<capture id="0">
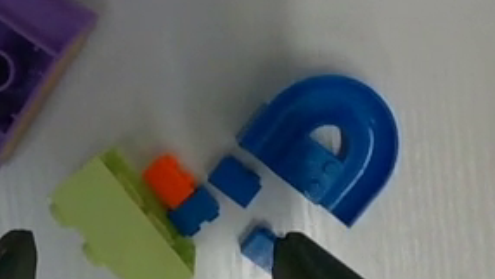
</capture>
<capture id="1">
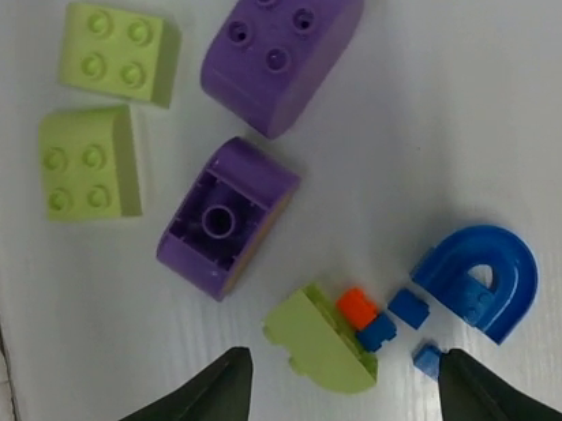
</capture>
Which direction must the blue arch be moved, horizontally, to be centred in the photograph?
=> Left.
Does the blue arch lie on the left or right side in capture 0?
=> Right.
